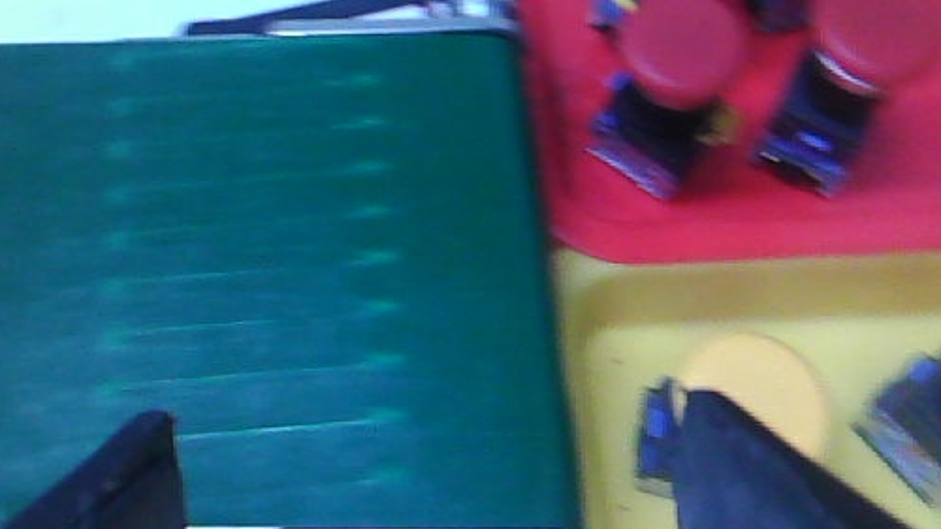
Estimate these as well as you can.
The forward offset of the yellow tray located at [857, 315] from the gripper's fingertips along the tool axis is 19 centimeters.
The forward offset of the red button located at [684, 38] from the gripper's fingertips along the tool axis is 18 centimeters.
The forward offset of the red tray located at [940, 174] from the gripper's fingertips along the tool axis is 23 centimeters.
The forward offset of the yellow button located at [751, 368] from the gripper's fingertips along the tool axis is 11 centimeters.
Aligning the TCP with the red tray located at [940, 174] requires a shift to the right.
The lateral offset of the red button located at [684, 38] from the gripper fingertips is 7 centimeters right.
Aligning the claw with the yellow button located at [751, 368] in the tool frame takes 8 centimeters right and 5 centimeters down.
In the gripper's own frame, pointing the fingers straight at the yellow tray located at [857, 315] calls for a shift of 15 centimeters right and 7 centimeters down.
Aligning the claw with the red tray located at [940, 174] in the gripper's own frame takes 19 centimeters right and 3 centimeters down.
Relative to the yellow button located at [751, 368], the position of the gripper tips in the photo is lower.
